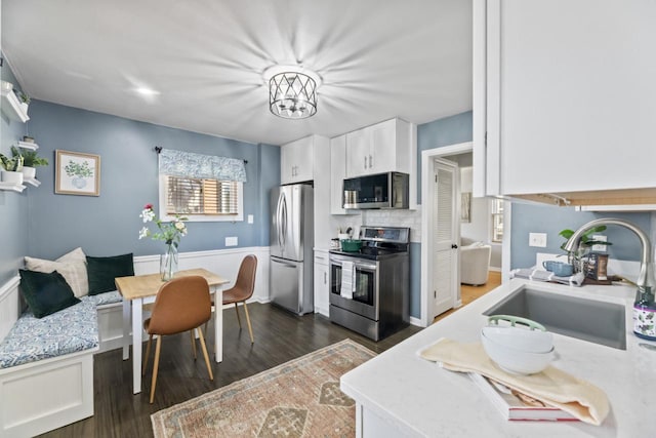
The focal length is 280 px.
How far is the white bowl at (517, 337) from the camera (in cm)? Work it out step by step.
Edges: (481, 334), (553, 343)
Physical size ≈ 18.7 cm
Size in the image = √((553 - 481)² + (343 - 334)²) = 73 px
Depth = focal length · physical size / size in the image = 280 · 18.7 / 73 = 71.7 cm
